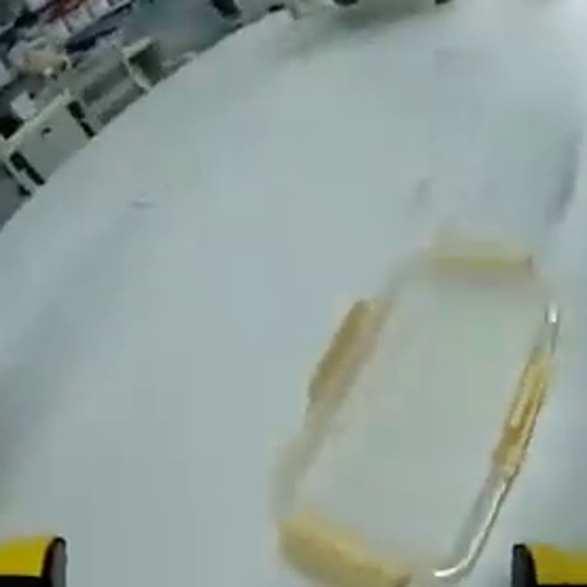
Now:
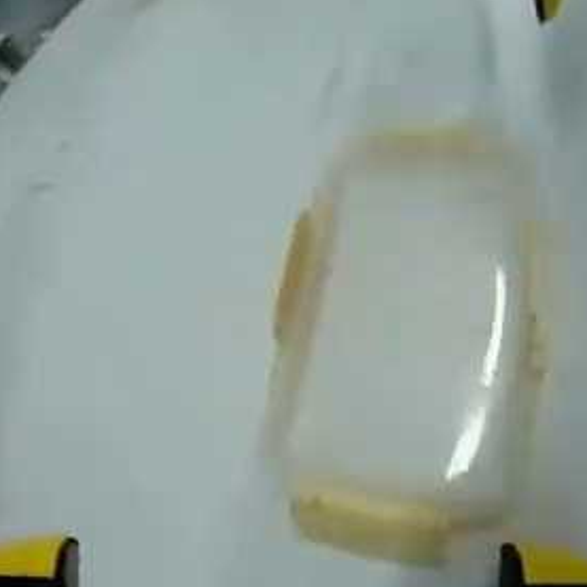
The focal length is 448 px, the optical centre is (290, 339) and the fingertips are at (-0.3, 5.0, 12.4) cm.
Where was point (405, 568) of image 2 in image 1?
out of view
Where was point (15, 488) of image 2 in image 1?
[44, 469]
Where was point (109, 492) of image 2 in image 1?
[126, 494]
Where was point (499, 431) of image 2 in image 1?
[467, 512]
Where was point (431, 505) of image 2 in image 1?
[395, 559]
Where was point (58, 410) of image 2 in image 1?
[105, 413]
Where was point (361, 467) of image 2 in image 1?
[350, 517]
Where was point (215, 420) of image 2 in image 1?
[241, 452]
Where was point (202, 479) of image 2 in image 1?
[215, 499]
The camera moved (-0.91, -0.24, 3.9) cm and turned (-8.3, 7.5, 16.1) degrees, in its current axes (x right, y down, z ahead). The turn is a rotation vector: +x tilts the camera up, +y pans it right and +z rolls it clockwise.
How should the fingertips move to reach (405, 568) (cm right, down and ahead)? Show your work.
In image 1: out of view, so can't triangulate
Estimated depth ≈ 15.2 cm
Right of the camera ≈ 4.4 cm
Down from the camera ≈ 8.8 cm
Offset = (right, down, depth) - fingertips = (4.4, 8.8, 15.2) - (-0.3, 5.0, 12.4) = (4.7, 3.8, 2.8) cm
Between the fingers? no
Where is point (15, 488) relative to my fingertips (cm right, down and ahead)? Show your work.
In image 1: (44, 469)
Lens distortion: too large to triangulate
Estimated depth ≈ 26.1 cm
Right of the camera ≈ -19.4 cm
Down from the camera ≈ 10.6 cm
Offset = (right, down, depth) - fingertips = (-19.4, 10.6, 26.1) - (-0.3, 5.0, 12.4) = (-19.1, 5.6, 13.7) cm
Between the fingers? no
